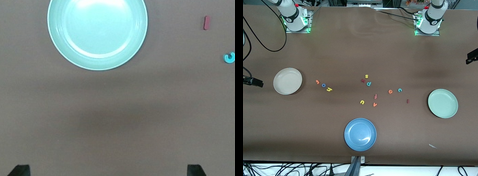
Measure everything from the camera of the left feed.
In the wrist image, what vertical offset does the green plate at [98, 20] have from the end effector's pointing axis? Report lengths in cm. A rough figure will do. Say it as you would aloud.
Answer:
up by thirteen centimetres
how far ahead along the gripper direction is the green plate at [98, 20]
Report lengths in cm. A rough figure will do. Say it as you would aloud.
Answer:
thirty-nine centimetres
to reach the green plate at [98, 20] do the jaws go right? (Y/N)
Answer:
N
